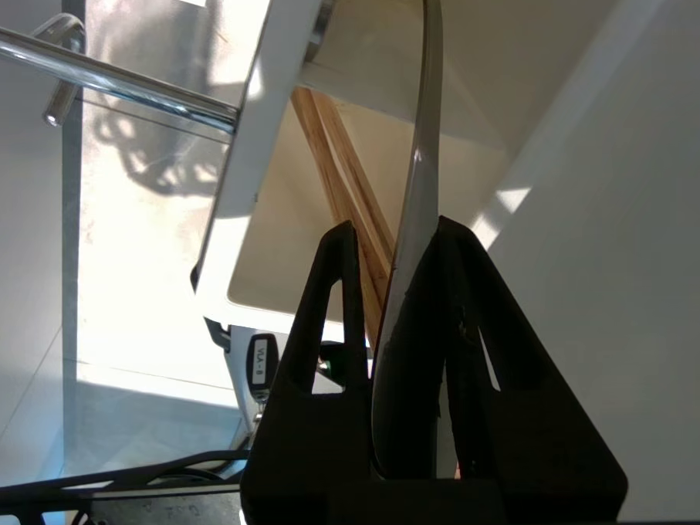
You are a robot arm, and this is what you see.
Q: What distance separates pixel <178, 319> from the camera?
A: Approximately 105.0 cm.
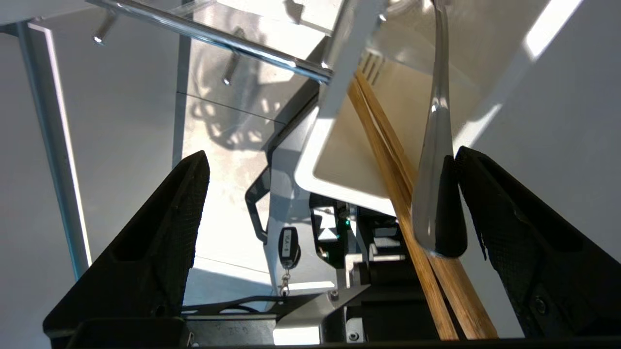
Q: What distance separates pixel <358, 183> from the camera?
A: Approximately 18.1 cm.
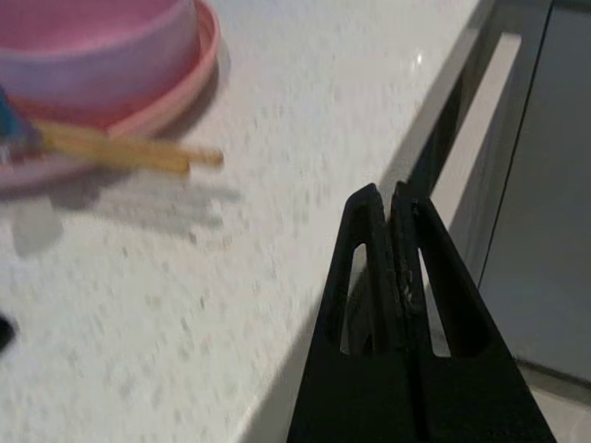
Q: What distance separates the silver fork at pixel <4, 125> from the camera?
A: Approximately 21.0 cm.
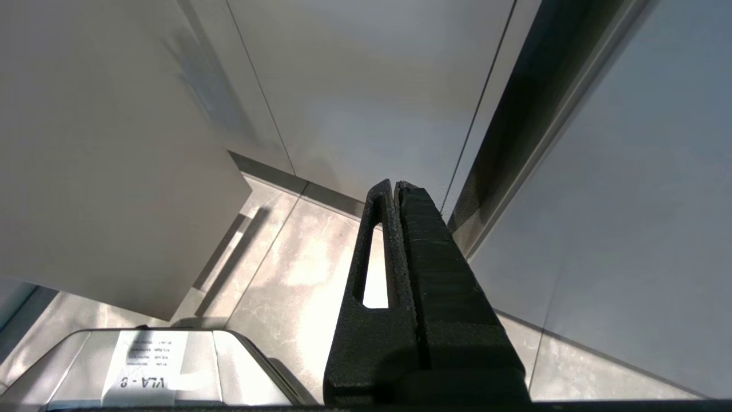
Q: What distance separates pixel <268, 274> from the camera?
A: Approximately 85.9 cm.
